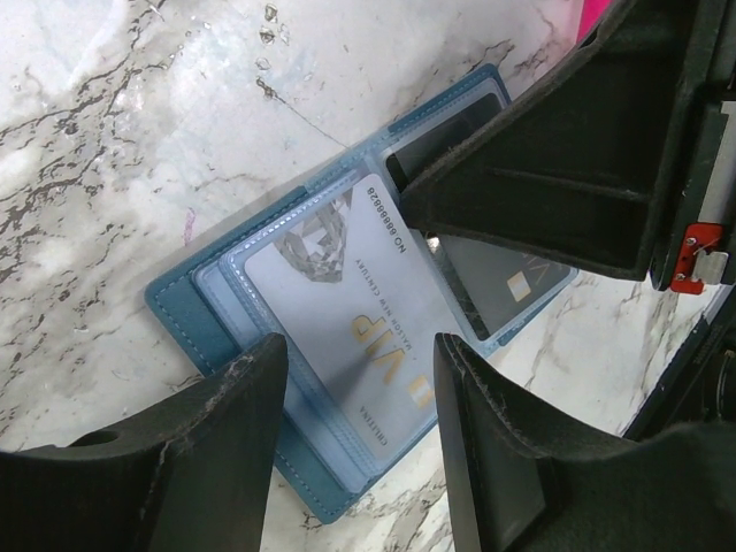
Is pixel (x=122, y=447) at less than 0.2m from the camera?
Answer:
yes
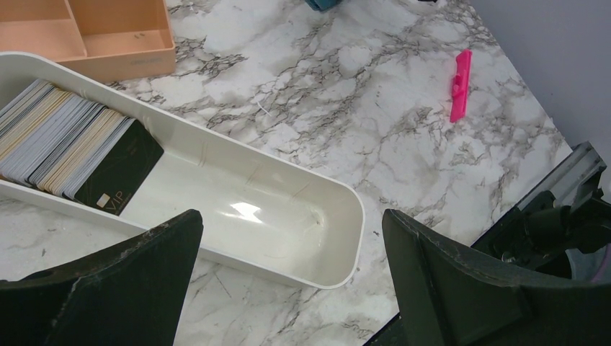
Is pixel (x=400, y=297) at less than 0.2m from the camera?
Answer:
yes
